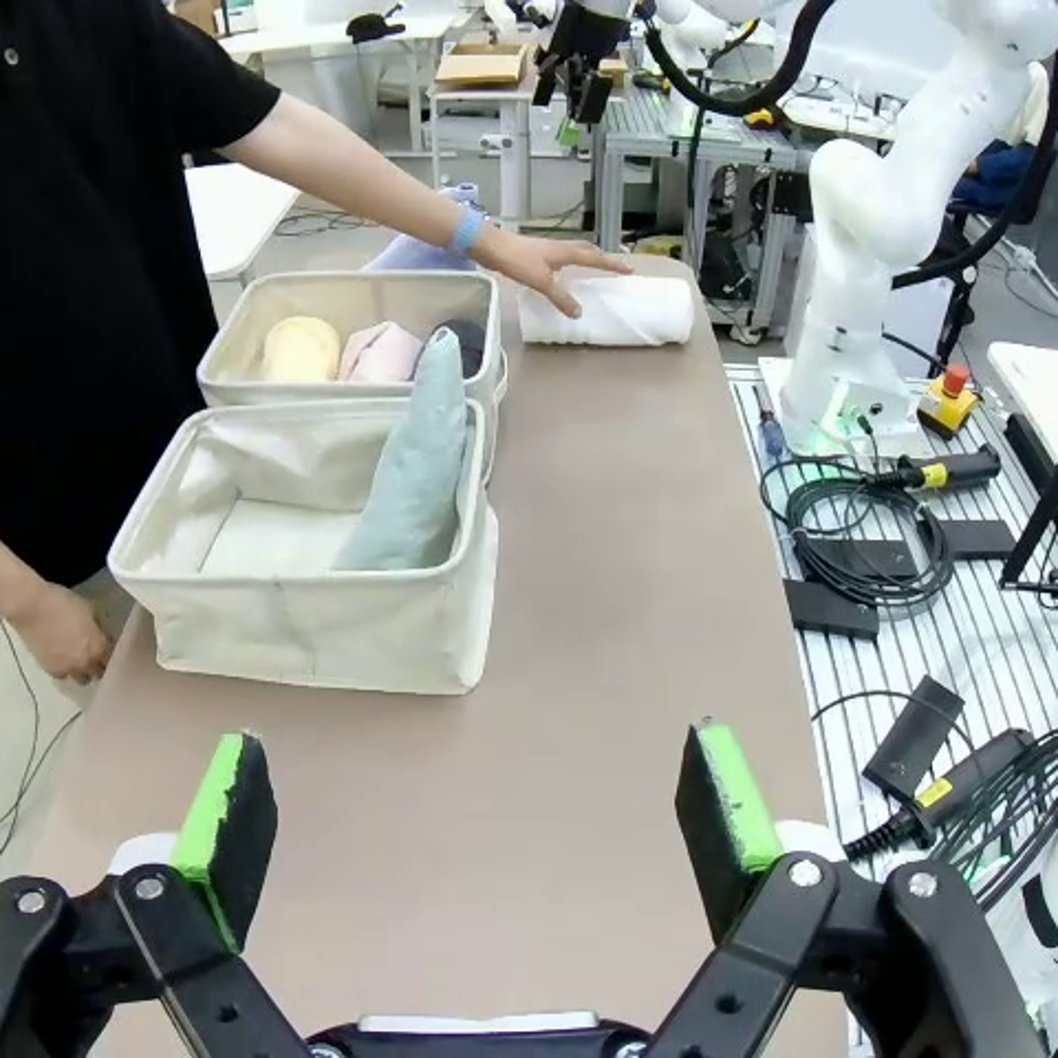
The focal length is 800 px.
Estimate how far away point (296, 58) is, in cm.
351.8
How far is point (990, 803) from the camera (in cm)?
62.2
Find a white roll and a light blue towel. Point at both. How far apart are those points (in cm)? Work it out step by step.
White roll: pixel (627, 309), depth: about 92.8 cm
Light blue towel: pixel (406, 523), depth: about 62.4 cm
Offset in the image plane: about 36.2 cm
Depth offset = 92.8 - 62.4 = 30.4 cm
Straight-line distance = sqrt(offset in the image plane^2 + depth offset^2) = sqrt(36.2^2 + 30.4^2) = 47.3 cm
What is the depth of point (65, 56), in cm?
53.8
